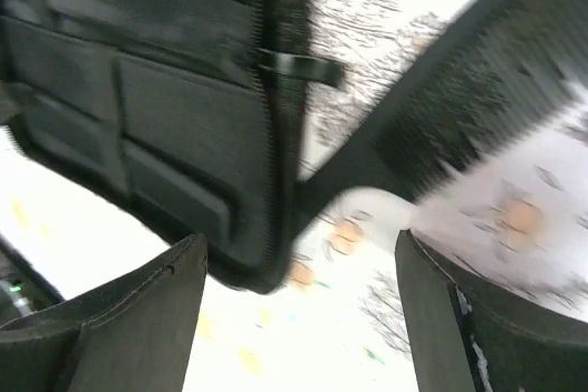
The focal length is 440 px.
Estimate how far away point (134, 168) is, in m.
0.210
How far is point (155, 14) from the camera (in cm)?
16.6
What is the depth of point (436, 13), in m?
0.119
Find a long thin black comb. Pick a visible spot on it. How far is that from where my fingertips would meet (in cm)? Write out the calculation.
Where the fingertips would meet: pixel (301, 245), depth ≈ 14.9 cm
Long thin black comb: pixel (573, 14), depth ≈ 10.1 cm
Forward = object depth - fingertip depth = 10.1 - 14.9 = -4.8 cm
Right of the fingertips ≈ 6.4 cm
Down from the fingertips ≈ -6.0 cm
Straight-line distance = √(forward² + right² + down²) = √((-4.8)² + 6.4² + (-6.0)²) = 10.0 cm
